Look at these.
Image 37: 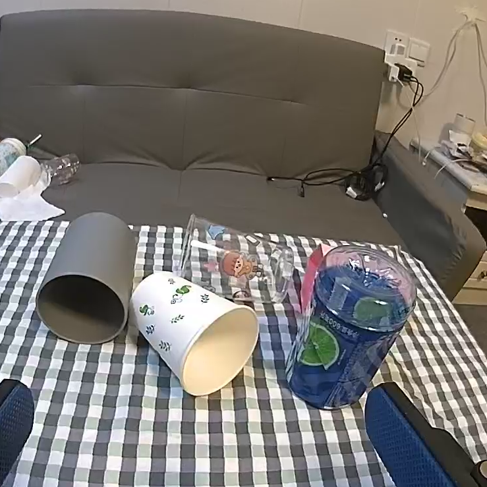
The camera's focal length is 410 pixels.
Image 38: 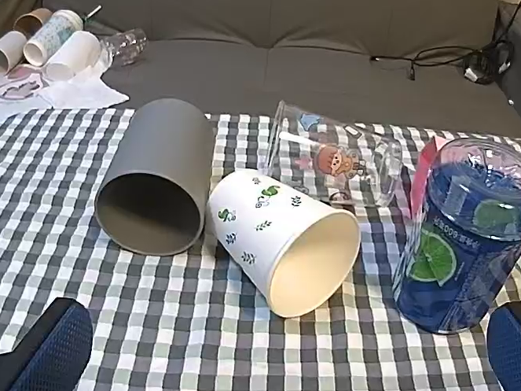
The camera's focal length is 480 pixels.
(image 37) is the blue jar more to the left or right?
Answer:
Right.
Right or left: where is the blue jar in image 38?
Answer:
Right.
